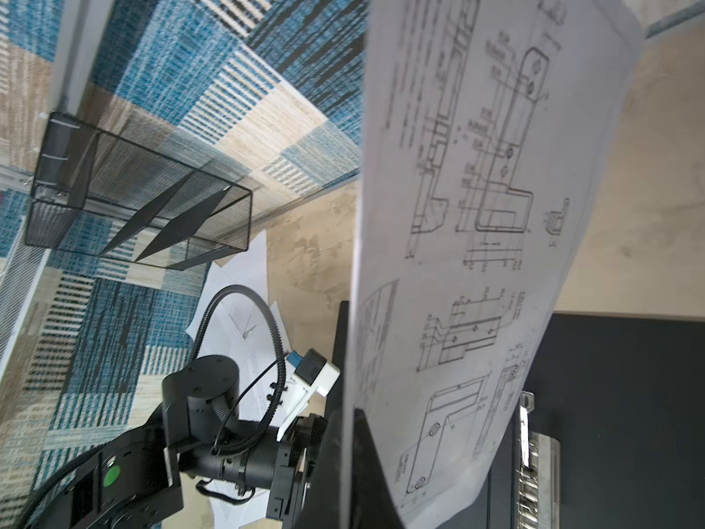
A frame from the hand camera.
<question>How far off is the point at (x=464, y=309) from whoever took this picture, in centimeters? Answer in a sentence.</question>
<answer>The point at (x=464, y=309) is at a depth of 12.3 centimeters.</answer>
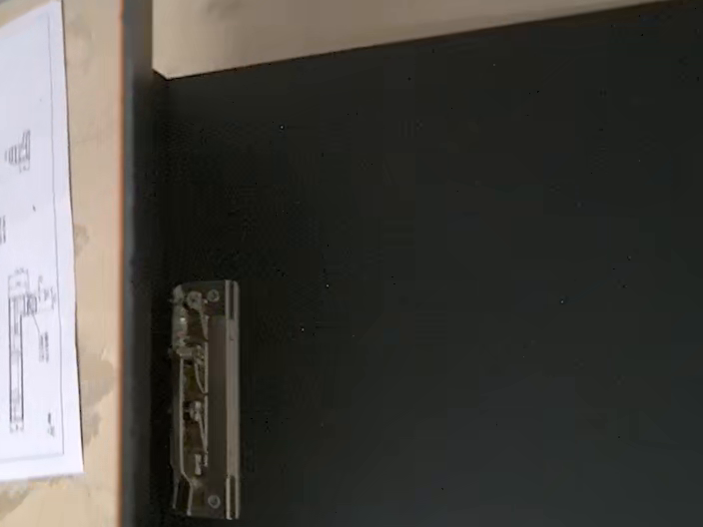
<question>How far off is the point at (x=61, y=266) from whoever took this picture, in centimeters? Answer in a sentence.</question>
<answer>The point at (x=61, y=266) is at a depth of 37.8 centimeters.</answer>
